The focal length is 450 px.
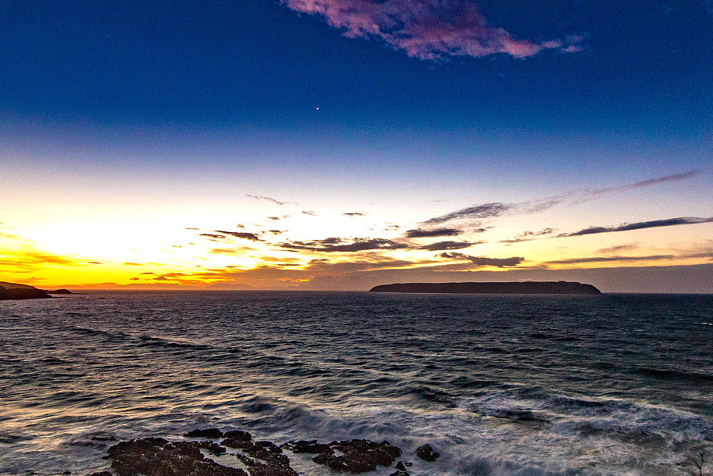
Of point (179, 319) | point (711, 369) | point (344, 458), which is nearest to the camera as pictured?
point (344, 458)

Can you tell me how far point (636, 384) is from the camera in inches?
855

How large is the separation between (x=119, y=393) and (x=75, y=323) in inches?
1940

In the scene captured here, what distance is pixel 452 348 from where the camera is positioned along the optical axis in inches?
1448

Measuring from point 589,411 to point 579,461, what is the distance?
5.84 metres

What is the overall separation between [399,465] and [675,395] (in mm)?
15206

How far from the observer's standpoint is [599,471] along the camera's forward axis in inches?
452

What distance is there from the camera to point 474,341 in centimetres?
4207

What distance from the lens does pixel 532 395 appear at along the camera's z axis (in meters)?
20.0

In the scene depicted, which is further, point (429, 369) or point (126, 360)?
point (126, 360)

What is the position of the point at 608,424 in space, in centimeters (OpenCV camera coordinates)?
(947, 697, 1544)

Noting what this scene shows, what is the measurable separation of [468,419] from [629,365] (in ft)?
57.1

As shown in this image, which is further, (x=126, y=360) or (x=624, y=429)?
(x=126, y=360)

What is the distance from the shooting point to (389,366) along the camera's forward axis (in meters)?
28.4

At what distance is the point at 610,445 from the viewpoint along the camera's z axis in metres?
13.3

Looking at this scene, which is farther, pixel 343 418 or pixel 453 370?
pixel 453 370

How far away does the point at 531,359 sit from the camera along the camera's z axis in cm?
3017

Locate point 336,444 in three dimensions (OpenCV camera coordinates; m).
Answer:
(-0.43, 6.77, 14.70)

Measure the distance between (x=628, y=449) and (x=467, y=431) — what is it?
5.07 metres

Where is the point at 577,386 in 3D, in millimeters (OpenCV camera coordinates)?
(11534, 7733, 21586)

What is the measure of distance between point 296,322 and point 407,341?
1059 inches

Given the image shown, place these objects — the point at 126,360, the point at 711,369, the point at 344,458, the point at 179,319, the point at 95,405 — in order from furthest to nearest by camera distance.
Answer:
the point at 179,319 > the point at 126,360 > the point at 711,369 > the point at 95,405 > the point at 344,458

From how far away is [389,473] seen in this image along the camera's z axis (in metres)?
12.4
